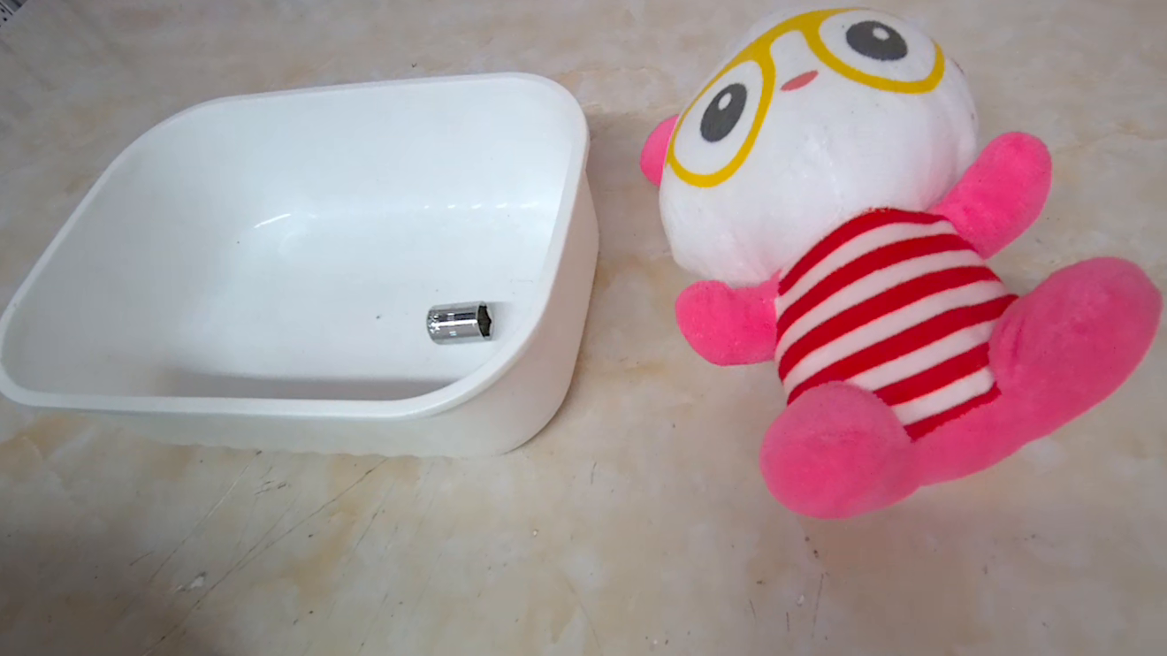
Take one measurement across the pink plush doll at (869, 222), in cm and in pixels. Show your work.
Physical span: about 17.1 cm
Opposite edges: (759, 25), (1002, 458)
Span in the image = sqrt((1002 - 759)^2 + (458 - 25)^2) = 497 px
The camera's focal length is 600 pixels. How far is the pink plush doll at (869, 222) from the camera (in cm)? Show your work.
Distance from the camera = focal length * physical span / span in the image = 600 * 17.1 / 497 = 20.6 cm
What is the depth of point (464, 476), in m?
0.26
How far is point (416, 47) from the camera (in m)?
0.42
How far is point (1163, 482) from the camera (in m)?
0.21
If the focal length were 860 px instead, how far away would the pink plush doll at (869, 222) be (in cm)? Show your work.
Distance from the camera = focal length * physical span / span in the image = 860 * 17.1 / 497 = 29.6 cm
